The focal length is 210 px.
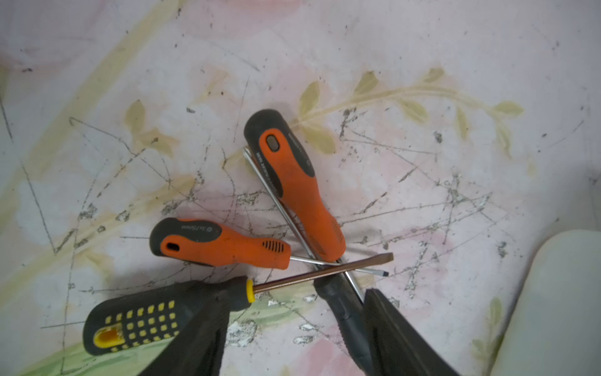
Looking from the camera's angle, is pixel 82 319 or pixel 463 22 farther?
pixel 463 22

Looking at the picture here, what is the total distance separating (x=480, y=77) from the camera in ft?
0.567

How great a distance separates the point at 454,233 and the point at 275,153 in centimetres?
16.4

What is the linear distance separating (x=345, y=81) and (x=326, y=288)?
0.138 meters

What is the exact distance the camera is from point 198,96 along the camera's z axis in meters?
0.141

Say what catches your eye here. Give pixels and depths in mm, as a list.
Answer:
- small orange-handled screwdriver (221,244): 126 mm
- desktop (422,65): 164 mm
- large orange-handled screwdriver (299,182): 126 mm
- dotted black-and-yellow screwdriver (137,321): 117 mm
- black Deli screwdriver (341,310): 144 mm

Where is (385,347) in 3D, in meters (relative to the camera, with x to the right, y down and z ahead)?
(0.034, 0.058, 0.080)

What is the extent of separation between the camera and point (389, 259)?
14.7cm

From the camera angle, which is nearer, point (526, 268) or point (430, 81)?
point (430, 81)

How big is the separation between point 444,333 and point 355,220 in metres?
0.124

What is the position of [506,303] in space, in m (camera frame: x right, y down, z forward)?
(0.185, 0.100, 0.186)

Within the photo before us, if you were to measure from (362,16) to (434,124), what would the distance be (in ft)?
0.314

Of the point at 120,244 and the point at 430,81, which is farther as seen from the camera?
the point at 430,81

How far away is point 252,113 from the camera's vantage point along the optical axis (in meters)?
0.147

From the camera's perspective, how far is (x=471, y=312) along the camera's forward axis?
0.594 ft

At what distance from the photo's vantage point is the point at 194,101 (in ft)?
0.462

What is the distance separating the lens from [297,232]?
0.147m

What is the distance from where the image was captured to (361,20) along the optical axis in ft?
0.510
